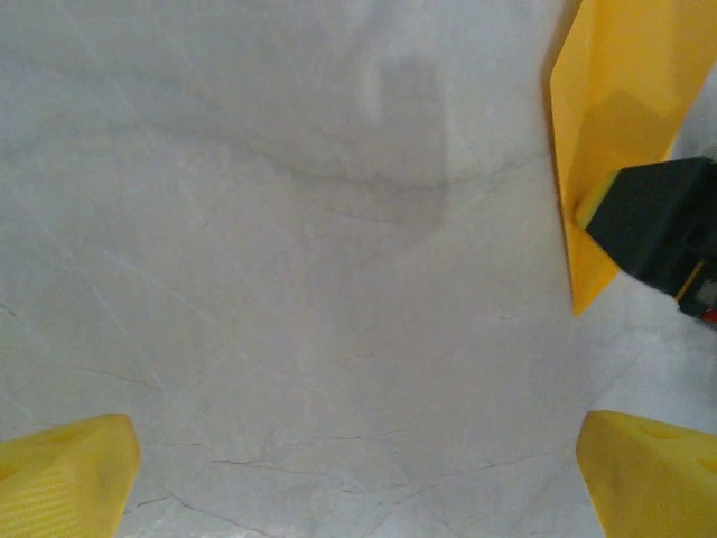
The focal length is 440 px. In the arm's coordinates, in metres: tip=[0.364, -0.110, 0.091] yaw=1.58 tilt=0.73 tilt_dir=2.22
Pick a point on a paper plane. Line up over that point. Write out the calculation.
Paper plane: pixel (611, 90)
Spot straight below the gripper: (232, 366)
Offset right in the picture ≈ 0.227 m
Offset up in the picture ≈ 0.133 m
Picture right, in the arm's axes = (cos(yaw), sin(yaw)) = (cos(1.58), sin(1.58)) = (-0.009, 1.000)
Picture up, in the arm's axes = (-sin(yaw), cos(yaw)) = (-1.000, -0.009)
Move = offset right × picture right + offset up × picture up = 0.227 × (-0.009, 1.000) + 0.133 × (-1.000, -0.009) = (-0.135, 0.226) m
Target = tip + move = (0.364, -0.110) + (-0.135, 0.226) = (0.229, 0.116) m
Distance to move = √((-0.135)² + 0.226²) = 0.263 m
Lined up before the move (within 0.02 m)? 0.263 ≥ 0.02, so no
